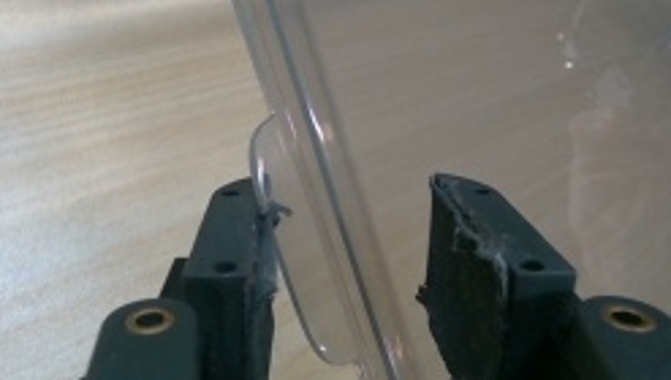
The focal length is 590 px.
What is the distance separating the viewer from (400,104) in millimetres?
177

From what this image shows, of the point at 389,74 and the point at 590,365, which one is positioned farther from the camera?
the point at 389,74

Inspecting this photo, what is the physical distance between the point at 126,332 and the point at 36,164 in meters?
0.078

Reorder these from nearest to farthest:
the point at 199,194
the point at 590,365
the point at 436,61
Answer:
the point at 590,365
the point at 199,194
the point at 436,61

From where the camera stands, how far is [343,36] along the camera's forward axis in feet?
0.563

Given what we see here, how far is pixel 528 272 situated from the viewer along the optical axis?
0.238ft

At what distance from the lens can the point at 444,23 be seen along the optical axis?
0.656 feet

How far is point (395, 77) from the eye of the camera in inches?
7.04

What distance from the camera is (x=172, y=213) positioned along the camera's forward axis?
0.138 meters

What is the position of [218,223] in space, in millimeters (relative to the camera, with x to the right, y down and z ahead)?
(-18, 5, 88)

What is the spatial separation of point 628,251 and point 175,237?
16.5 centimetres

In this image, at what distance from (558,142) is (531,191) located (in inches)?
1.15

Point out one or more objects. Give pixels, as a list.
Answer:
- lid (569, 31)

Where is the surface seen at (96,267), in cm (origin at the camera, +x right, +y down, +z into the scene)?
(-5.1, 1.7, 12.4)

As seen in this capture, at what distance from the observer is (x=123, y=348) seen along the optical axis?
0.063 metres

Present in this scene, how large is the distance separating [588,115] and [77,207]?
191 mm

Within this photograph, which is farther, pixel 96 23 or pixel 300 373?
pixel 96 23

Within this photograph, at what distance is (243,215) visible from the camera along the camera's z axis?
0.092 metres
